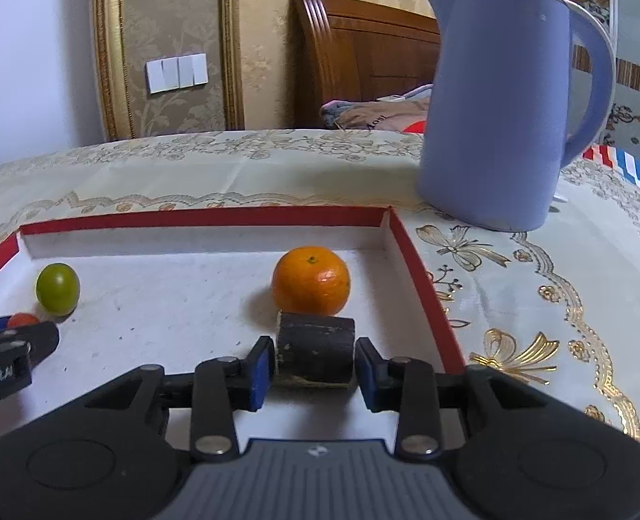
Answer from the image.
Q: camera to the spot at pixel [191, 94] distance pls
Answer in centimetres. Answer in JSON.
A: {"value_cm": 85.4}
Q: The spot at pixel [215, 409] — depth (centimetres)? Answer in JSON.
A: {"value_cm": 6.9}
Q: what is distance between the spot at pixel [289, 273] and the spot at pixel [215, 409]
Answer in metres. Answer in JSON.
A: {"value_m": 0.116}
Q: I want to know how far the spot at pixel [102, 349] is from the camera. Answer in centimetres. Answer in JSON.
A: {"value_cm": 17.0}
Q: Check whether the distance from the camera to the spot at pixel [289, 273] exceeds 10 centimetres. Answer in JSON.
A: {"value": true}
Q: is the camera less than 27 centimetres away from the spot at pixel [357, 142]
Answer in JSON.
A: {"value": false}
